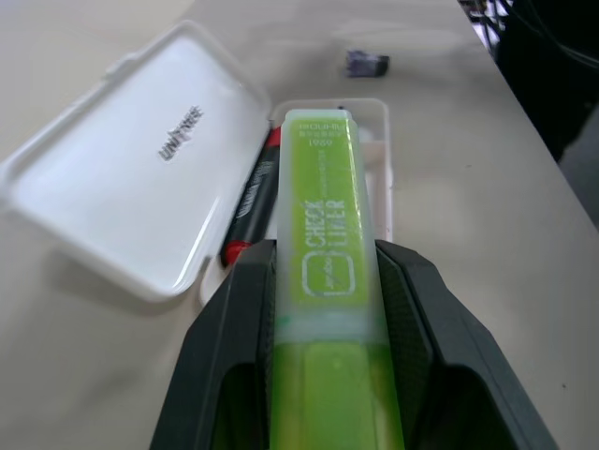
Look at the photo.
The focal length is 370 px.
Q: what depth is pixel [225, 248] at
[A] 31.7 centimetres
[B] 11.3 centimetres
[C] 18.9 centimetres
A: C
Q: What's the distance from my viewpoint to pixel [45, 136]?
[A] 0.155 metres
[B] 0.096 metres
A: A
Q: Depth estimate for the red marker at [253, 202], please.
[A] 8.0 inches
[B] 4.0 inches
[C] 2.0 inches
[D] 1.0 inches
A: A
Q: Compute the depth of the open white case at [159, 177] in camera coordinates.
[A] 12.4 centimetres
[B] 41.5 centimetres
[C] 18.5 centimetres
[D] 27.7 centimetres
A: C
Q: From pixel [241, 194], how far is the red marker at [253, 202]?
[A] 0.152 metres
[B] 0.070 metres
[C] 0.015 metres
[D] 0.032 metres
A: C
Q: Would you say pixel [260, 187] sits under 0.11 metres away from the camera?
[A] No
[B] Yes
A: A
